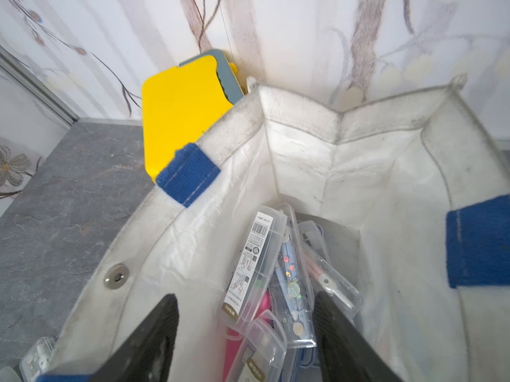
In the pointing direction, the distance still to close between the jaws and the long white label at pixel (258, 234) is 13 centimeters.
Compared with the fingertips, the long white label at pixel (258, 234) sits off to the side by 2 centimeters right.
